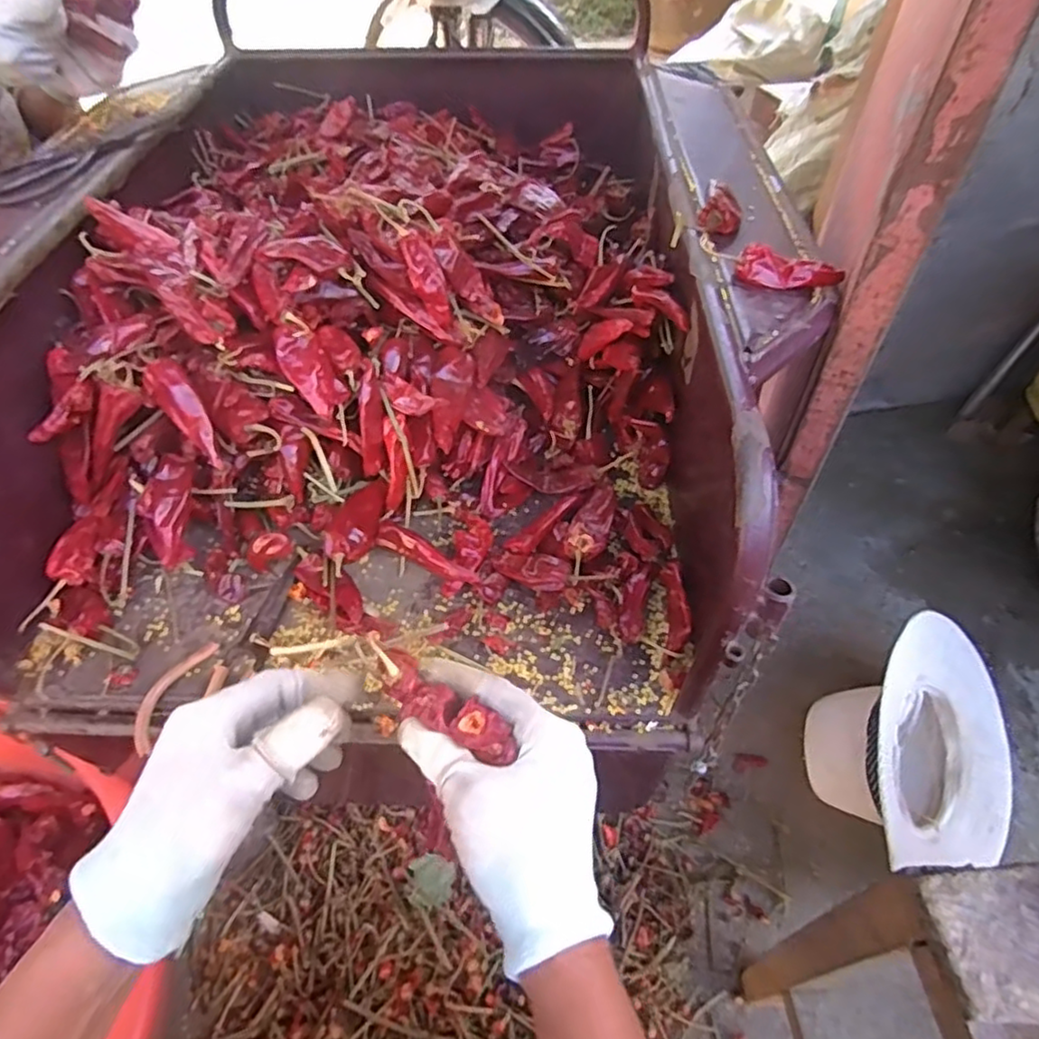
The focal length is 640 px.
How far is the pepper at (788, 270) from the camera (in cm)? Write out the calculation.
Endpoints: (738, 257), (841, 282)
Actual size ≈ 7.2 cm
Size in the image = √((841 - 738)² + (282 - 257)²) = 106 px
Depth = focal length · actual size / size in the image = 640 · 7.2 / 106 = 43.5 cm
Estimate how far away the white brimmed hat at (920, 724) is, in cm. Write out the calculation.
Endpoints: (922, 610), (920, 870)
Actual size ≈ 31.5 cm
Size in the image = √((922 - 920)² + (870 - 610)²) = 260 px
Depth = focal length · actual size / size in the image = 640 · 31.5 / 260 = 77.5 cm
